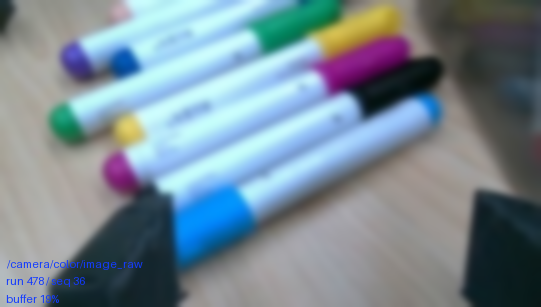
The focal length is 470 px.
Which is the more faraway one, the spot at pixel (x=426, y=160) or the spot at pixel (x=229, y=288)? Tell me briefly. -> The spot at pixel (x=426, y=160), by depth.
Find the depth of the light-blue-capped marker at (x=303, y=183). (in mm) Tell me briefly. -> About 161 millimetres.
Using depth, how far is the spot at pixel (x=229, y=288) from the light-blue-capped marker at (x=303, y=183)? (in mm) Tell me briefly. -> Around 42 millimetres.
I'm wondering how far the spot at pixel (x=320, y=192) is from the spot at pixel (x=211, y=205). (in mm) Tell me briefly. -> Estimated: 43 millimetres.
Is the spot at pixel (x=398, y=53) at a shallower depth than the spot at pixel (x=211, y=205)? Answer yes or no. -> no
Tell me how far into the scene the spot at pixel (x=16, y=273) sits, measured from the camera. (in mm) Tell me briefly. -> It's 155 millimetres away.
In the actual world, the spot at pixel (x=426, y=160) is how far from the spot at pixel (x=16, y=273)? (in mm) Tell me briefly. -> Approximately 152 millimetres.
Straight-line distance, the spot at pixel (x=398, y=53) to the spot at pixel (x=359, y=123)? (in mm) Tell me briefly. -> It comes to 41 millimetres.
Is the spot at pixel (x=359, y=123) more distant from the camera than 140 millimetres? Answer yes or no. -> yes
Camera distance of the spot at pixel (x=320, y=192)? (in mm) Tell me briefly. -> Roughly 174 millimetres from the viewpoint.
